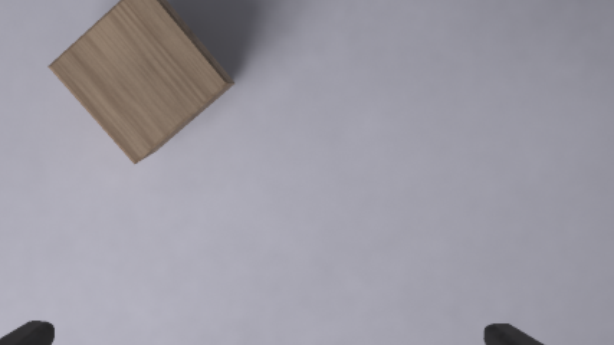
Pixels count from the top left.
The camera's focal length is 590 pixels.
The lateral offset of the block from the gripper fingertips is 4.4 cm to the left.
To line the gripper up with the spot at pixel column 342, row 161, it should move 3.2 cm to the right and 3.1 cm up.
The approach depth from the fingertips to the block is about 7.0 cm.
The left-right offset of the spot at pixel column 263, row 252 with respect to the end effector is 0.2 cm to the left.
